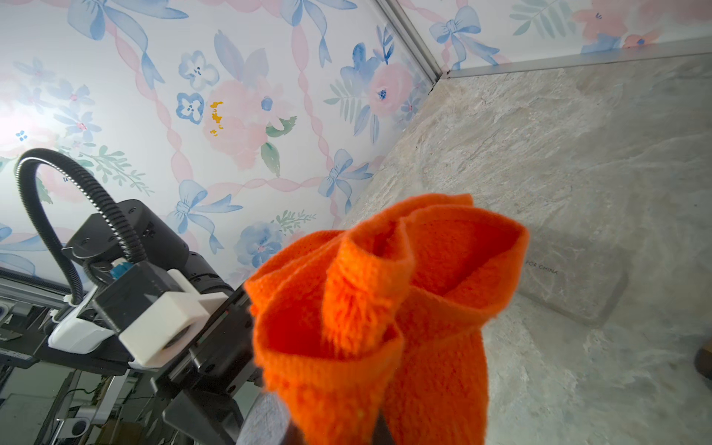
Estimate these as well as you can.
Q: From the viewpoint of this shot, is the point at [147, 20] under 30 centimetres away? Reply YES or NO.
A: NO
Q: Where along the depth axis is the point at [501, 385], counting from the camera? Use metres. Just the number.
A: 0.304
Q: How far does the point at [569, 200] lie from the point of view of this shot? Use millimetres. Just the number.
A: 336
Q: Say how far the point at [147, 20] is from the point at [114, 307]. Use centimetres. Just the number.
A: 59.7
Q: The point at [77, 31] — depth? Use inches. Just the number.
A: 17.7
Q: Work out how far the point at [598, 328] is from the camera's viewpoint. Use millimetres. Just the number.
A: 266
